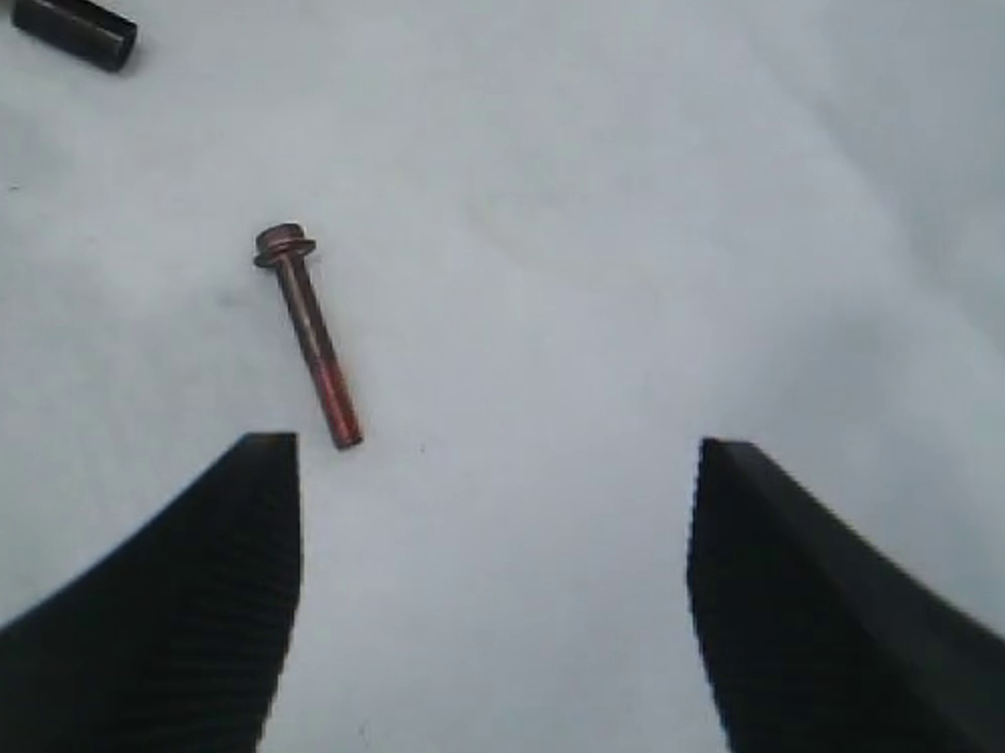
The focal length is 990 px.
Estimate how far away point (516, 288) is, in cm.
35.8
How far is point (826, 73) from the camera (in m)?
0.465
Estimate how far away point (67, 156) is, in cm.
31.3
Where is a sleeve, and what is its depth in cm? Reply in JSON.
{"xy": [75, 23], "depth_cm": 31.5}
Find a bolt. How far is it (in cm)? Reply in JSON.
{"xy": [309, 335], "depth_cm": 31.1}
